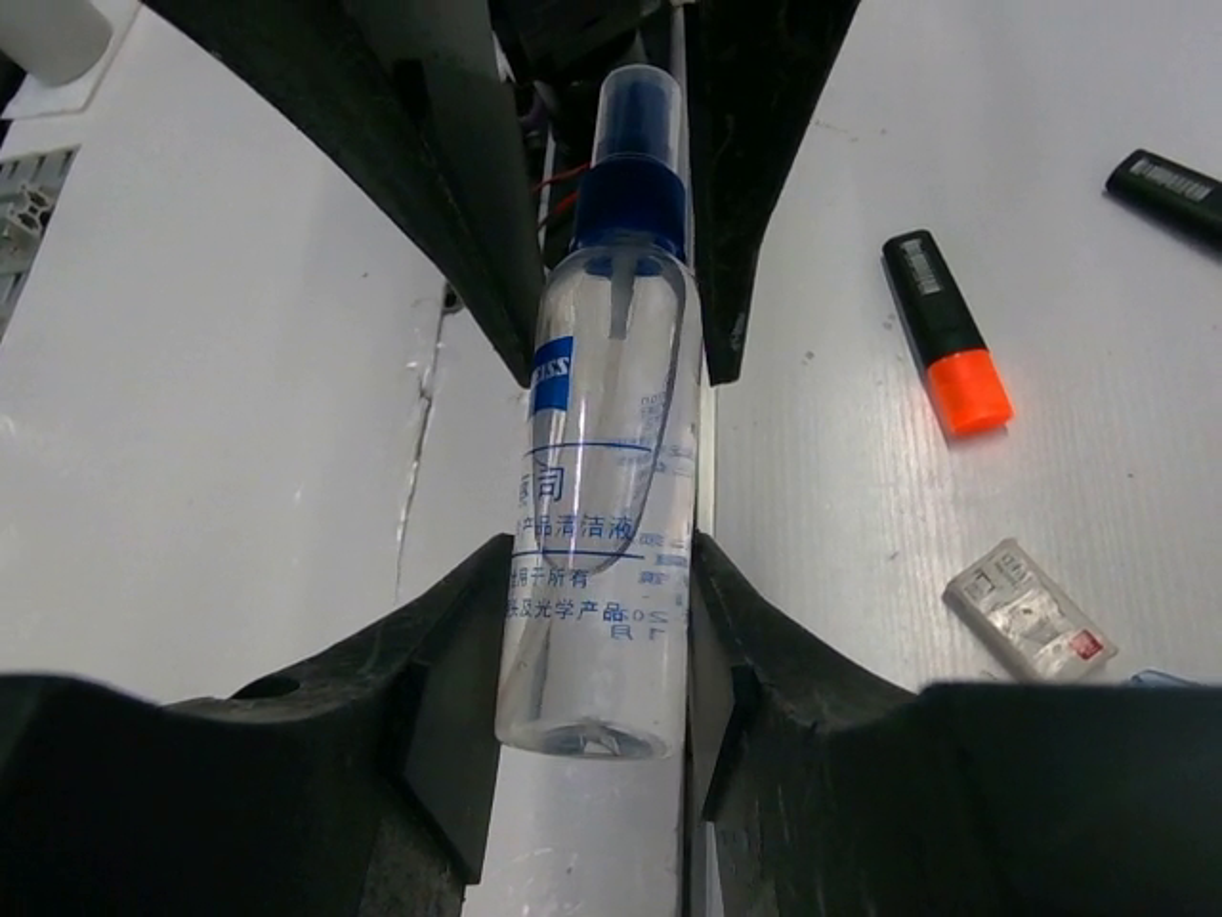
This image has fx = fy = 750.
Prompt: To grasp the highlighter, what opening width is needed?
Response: About 2.9 cm.

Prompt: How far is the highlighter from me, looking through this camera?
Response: About 32.6 cm.

